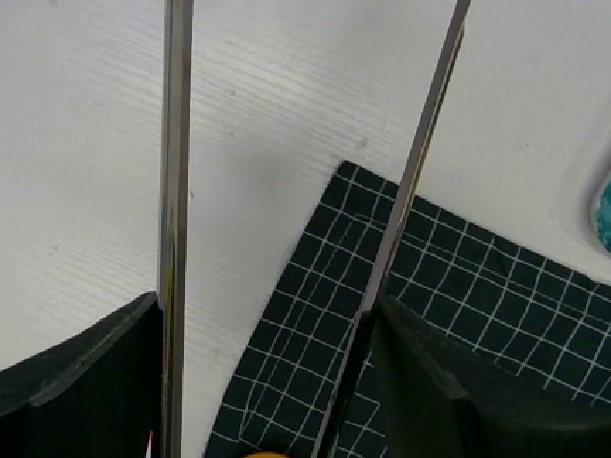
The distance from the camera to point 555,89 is 28 cm.
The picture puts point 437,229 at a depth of 29 cm.
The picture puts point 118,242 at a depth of 28 cm.
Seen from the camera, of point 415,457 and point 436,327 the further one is point 436,327.
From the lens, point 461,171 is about 28 cm away.
